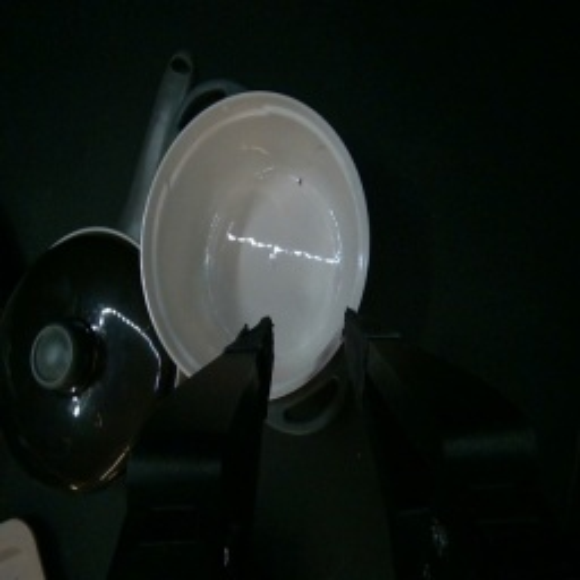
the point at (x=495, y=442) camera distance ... 7.1 cm.
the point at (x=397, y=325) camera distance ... 26.4 cm.
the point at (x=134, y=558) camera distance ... 6.5 cm.
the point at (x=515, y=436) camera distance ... 7.2 cm.
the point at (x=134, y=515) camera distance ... 7.0 cm.
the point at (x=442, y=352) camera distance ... 25.7 cm.
